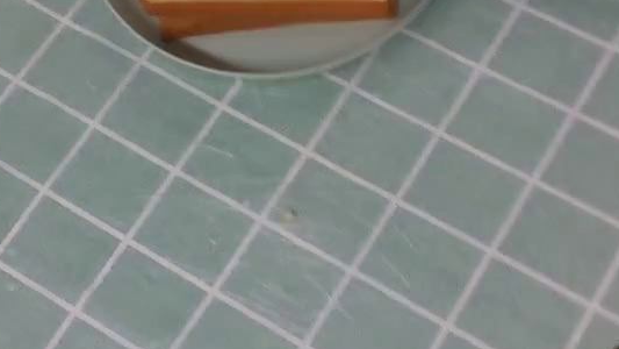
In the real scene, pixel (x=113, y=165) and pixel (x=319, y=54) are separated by 11.7 centimetres, point to point.
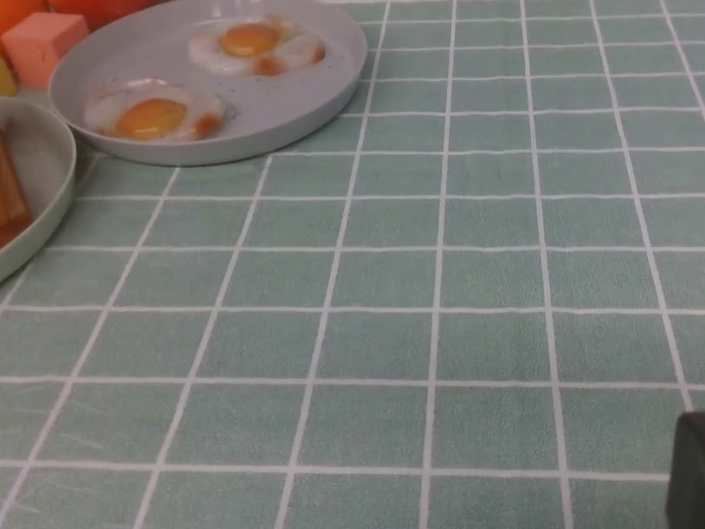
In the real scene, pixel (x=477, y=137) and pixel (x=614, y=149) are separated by 7.6 centimetres, point to point.
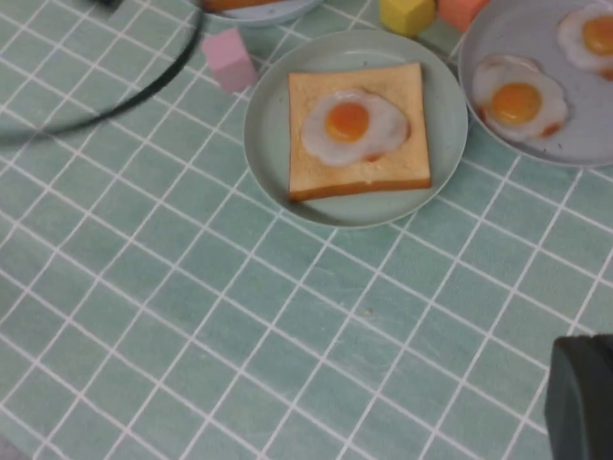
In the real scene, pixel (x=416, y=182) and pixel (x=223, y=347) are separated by 20.4 centimetres, point to point.
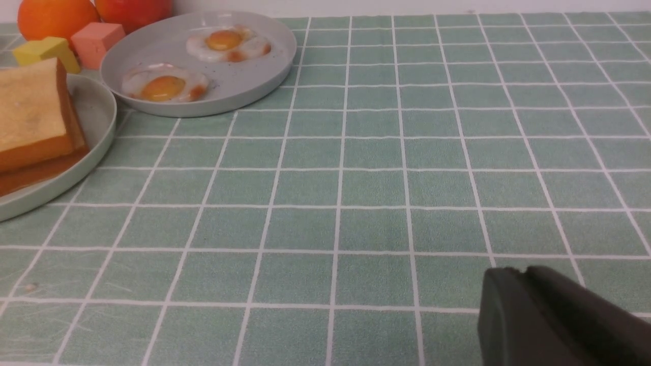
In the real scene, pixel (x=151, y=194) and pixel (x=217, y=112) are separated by 10.5 centimetres, point to point.
